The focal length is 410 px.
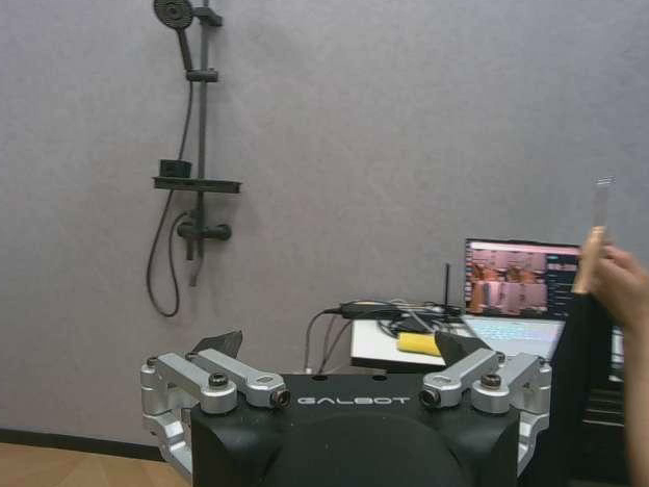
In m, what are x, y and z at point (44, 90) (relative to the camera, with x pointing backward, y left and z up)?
(-1.471, 1.026, 0.562)

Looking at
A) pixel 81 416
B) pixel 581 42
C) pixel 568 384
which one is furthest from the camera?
pixel 81 416

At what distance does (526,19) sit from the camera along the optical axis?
129.2 centimetres

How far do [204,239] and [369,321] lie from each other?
2.261 feet

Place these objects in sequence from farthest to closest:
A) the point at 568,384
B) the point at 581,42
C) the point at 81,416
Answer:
the point at 81,416, the point at 581,42, the point at 568,384

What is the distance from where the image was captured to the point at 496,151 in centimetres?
135.1

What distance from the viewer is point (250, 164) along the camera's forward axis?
143.3 cm

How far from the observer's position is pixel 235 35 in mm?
1384

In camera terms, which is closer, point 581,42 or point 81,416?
point 581,42

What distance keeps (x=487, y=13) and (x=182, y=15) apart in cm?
95.0

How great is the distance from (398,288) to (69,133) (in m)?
1.330

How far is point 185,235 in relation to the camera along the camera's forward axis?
143.2 centimetres

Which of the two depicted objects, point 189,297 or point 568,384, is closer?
point 568,384

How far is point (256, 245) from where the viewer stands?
1.467m

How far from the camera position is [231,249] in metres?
1.477

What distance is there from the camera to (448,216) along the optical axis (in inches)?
54.82

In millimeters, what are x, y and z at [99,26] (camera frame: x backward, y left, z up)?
(-1423, 795, 767)

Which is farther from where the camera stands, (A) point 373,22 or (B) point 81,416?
(B) point 81,416

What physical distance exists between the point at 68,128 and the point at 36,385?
1036mm

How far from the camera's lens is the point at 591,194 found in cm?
129.4

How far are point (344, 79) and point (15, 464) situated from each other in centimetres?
189.5

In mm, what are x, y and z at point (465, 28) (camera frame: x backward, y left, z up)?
(-1313, -455, 693)

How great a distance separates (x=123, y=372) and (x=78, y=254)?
489mm
